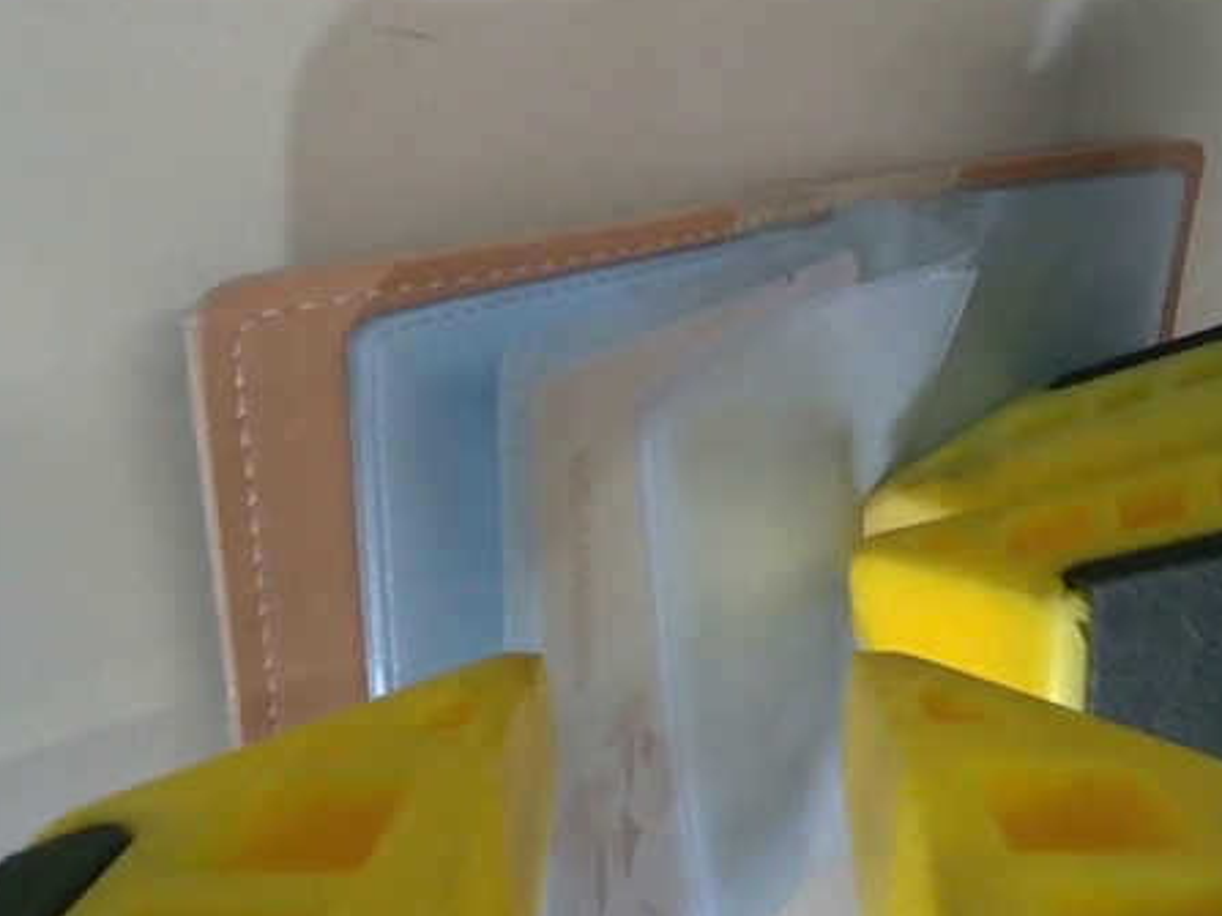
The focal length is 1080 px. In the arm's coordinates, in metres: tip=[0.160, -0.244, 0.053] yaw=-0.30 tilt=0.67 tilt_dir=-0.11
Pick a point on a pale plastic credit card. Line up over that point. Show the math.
Pale plastic credit card: at (583, 613)
Where the gripper would land: (544, 576)
Offset right in the image ≈ 0.005 m
Offset up in the image ≈ -0.007 m
Image right, in the arm's axes = (cos(yaw), sin(yaw)) = (cos(-0.30), sin(-0.30)) = (0.955, -0.296)
Image up, in the arm's axes = (-sin(yaw), cos(yaw)) = (0.296, 0.955)
Move = offset right × image right + offset up × image up = 0.005 × (0.955, -0.296) + (-0.007) × (0.296, 0.955) = (0.003, -0.008) m
Target = tip + move = (0.160, -0.244) + (0.003, -0.008) = (0.163, -0.252) m
Distance to move = √(0.003² + (-0.008)²) = 0.009 m
Already lined up (within 0.02 m)? 0.009 < 0.02, so yes
